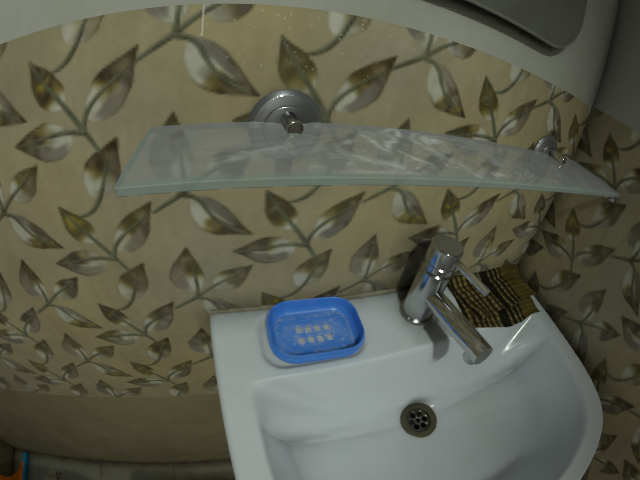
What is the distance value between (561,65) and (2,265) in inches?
29.65

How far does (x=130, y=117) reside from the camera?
0.211 metres

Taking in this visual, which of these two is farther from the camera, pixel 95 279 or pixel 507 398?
pixel 507 398

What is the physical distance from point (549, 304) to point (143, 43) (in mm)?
677

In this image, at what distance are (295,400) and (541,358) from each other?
408 millimetres

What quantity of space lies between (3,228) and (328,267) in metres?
0.400

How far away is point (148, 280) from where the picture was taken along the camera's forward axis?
32.1cm

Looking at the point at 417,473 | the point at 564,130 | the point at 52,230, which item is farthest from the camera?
the point at 564,130

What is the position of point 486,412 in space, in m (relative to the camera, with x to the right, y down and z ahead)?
(0.269, 0.279, 0.400)

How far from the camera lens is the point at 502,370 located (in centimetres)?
44.0

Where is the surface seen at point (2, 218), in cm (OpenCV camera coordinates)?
(-34.3, -2.3, 21.0)

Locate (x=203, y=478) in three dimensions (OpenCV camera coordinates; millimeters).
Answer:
(-407, 833, 811)

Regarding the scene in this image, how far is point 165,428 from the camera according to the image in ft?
1.980

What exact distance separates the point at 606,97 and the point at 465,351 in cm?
44.5

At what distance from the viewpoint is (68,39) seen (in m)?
0.151

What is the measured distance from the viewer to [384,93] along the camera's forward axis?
0.261m

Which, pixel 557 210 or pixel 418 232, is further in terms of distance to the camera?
pixel 557 210

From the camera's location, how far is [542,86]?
29.1 cm

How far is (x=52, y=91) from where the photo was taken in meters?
0.170

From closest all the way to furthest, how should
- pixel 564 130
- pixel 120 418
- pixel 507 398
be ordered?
pixel 564 130
pixel 507 398
pixel 120 418

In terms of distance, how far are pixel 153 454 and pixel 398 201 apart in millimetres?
1045

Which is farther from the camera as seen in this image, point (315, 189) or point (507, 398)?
point (507, 398)

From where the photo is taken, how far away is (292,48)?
8.53 inches
